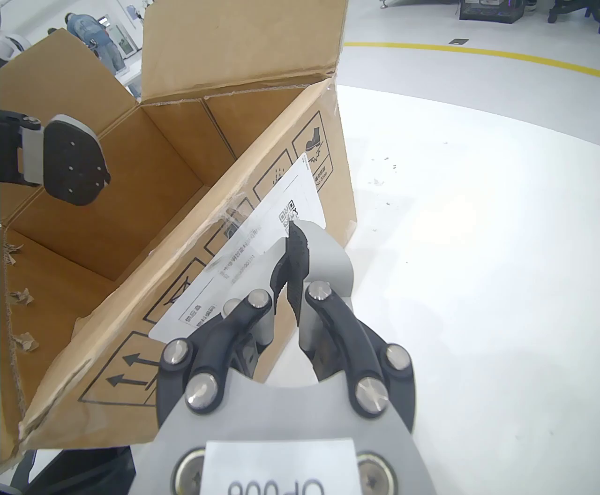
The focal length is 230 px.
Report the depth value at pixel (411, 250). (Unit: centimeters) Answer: Its depth is about 22.5 cm.
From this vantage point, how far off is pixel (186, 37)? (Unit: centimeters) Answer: 20.0 cm.
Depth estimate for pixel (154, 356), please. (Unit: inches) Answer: About 4.4 in from the camera.
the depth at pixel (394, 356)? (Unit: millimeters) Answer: Roughly 68 mm from the viewpoint.
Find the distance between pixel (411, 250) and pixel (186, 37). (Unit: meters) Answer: Around 0.301 m.
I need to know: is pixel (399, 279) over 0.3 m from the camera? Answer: no
